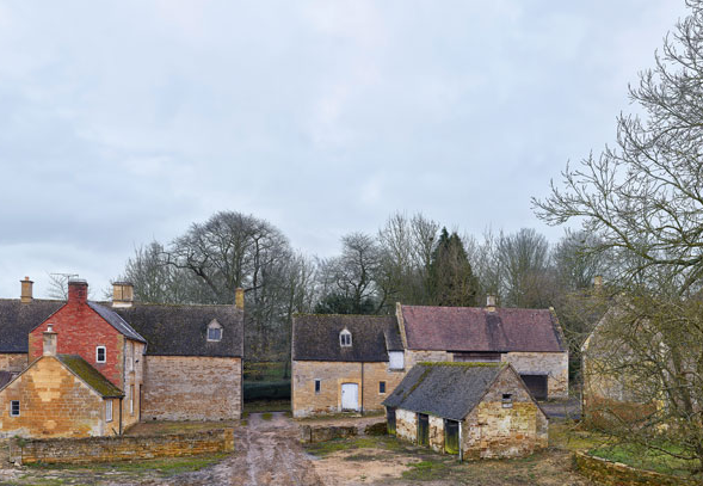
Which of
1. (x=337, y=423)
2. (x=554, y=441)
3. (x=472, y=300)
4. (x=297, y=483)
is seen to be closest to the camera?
(x=297, y=483)

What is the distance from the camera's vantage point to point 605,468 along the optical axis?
64.1ft

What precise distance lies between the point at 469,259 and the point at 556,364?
1422cm

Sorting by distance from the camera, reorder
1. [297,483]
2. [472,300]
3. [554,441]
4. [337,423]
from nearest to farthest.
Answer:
[297,483]
[554,441]
[337,423]
[472,300]

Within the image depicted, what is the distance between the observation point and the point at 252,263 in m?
51.6

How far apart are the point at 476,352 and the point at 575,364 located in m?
8.86

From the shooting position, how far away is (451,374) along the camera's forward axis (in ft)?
85.0

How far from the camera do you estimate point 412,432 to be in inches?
1030

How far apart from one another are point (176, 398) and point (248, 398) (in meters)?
9.24

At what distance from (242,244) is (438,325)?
19.7 metres

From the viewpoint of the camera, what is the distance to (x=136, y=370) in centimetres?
3201

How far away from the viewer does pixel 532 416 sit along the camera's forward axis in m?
23.1

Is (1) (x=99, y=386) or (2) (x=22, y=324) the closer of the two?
(1) (x=99, y=386)

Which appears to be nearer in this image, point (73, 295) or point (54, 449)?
point (54, 449)

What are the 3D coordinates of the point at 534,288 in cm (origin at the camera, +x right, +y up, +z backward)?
(1439, -368, -4844)

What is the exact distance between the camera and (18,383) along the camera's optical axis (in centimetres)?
2454

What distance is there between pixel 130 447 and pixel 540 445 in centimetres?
1568

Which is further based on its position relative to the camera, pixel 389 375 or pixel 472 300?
pixel 472 300

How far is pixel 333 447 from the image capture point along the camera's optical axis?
25961mm

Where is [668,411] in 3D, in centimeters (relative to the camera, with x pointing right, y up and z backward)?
(396, -211, -755)

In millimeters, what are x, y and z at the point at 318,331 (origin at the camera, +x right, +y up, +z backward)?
(-2037, -5502, -37754)

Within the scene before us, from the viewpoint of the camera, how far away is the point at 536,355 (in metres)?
39.5

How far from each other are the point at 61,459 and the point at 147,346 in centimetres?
1235
